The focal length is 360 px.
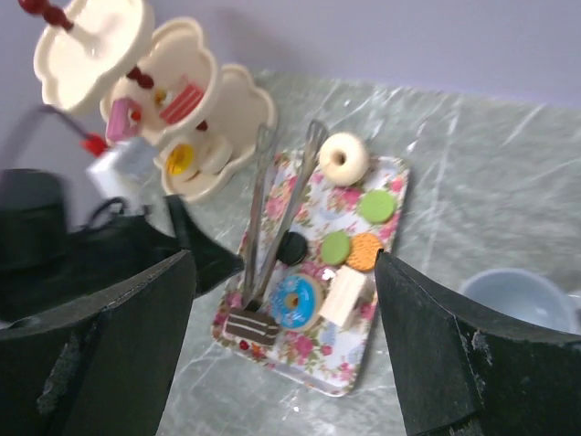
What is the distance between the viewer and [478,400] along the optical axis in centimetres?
6.4

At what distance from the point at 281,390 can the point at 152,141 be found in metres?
0.39

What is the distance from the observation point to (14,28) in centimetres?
55.2

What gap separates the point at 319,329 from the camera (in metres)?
0.44

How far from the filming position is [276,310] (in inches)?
17.39

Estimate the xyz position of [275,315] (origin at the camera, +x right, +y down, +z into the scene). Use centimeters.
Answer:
(-1.8, 12.0, 44.1)

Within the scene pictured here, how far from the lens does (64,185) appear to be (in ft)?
0.89

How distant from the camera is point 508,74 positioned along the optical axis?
16.04 inches

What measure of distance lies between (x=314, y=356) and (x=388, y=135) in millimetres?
306

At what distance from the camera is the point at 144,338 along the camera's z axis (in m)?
0.10

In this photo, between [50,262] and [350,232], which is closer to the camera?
[50,262]

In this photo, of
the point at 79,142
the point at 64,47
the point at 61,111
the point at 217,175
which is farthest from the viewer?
the point at 79,142

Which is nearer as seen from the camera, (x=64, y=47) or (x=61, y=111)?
(x=61, y=111)

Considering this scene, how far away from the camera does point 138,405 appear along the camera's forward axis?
0.325 feet

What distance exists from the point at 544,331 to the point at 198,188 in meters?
0.59

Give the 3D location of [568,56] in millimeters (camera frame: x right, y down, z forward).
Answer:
(280, -163, 352)

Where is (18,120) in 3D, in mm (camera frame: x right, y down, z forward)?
(-446, -160, 590)

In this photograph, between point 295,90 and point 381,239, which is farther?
point 295,90

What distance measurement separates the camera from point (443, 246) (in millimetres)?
411

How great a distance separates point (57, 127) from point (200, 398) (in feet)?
1.70

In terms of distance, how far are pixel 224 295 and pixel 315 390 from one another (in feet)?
0.59

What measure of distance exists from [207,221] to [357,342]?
313 millimetres

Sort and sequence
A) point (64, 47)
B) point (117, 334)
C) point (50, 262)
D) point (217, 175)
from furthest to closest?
point (217, 175), point (64, 47), point (50, 262), point (117, 334)
